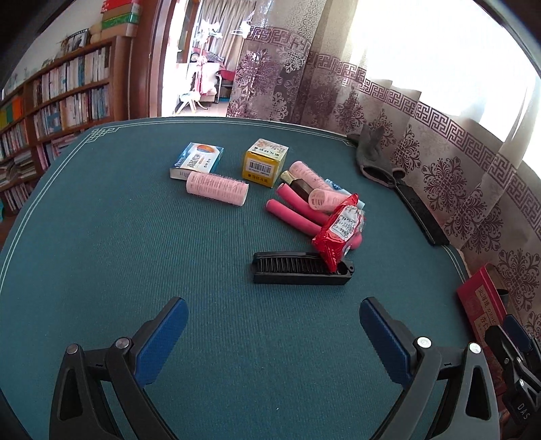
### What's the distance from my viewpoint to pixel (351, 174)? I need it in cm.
37.0 cm or so.

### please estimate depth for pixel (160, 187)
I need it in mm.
Estimated at 233 mm.

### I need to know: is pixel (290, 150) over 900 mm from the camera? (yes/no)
No

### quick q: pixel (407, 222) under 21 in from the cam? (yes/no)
Yes

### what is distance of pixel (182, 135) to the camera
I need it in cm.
The depth is 33.0 cm.

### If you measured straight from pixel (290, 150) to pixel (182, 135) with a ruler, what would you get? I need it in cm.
They're about 21.1 cm apart.

